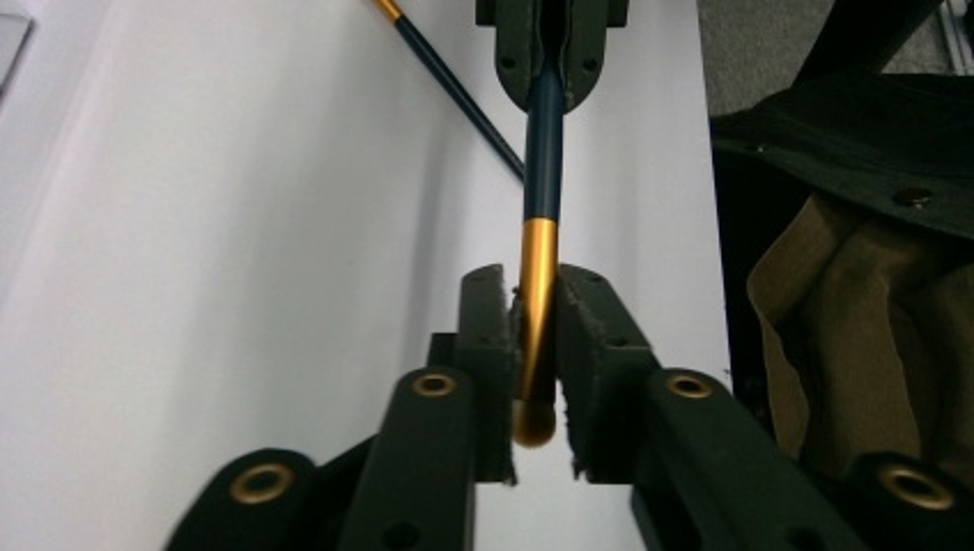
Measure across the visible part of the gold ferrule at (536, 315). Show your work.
True size ≈ 3.5 cm
Endpoints: (534, 400), (540, 218)
Apparent size = √((540 - 534)² + (400 - 218)²) = 182 px
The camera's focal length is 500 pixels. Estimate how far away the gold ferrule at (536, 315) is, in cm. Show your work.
Distance from the camera = focal length · true size / apparent size = 500 · 3.5 / 182 = 9.6 cm
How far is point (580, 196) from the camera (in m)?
0.215
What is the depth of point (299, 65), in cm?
23.2
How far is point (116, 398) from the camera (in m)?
0.191
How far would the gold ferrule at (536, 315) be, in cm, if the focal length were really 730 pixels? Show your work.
Distance from the camera = focal length · true size / apparent size = 730 · 3.5 / 182 = 14.0 cm
